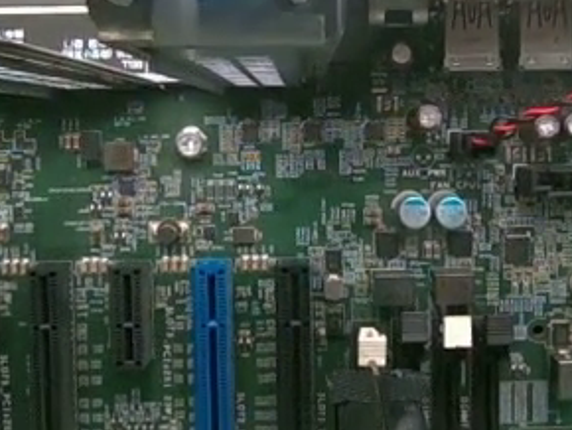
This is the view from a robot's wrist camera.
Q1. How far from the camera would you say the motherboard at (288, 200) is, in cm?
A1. 20.1 cm.

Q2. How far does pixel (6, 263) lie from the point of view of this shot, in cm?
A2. 20.4 cm.

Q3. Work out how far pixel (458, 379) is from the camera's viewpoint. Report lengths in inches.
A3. 8.0 in.

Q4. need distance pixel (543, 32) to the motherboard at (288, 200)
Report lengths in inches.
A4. 3.0 in.

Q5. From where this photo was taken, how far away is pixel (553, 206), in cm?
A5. 20.0 cm.

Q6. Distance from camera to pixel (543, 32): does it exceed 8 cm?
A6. Yes.

